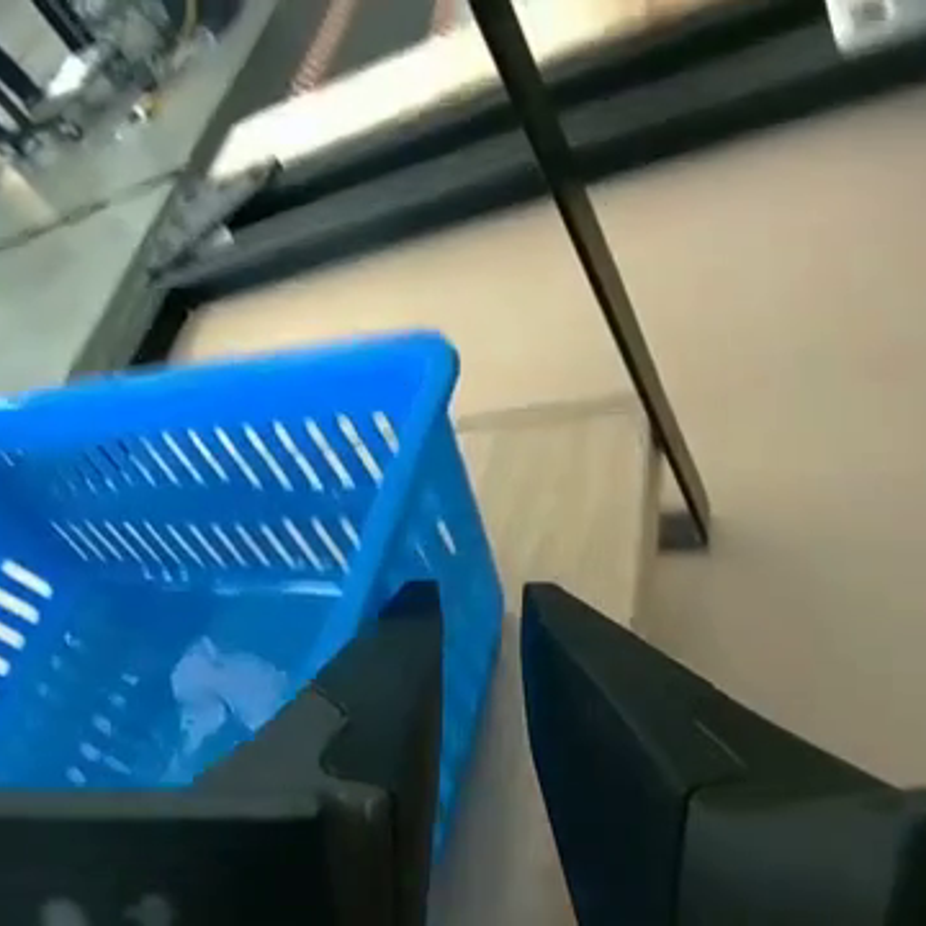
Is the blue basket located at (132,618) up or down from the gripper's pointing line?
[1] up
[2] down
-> [2] down
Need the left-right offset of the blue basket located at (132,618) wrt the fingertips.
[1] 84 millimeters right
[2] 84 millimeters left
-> [2] 84 millimeters left
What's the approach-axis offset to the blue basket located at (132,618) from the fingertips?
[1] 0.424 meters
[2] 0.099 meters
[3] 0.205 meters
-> [2] 0.099 meters
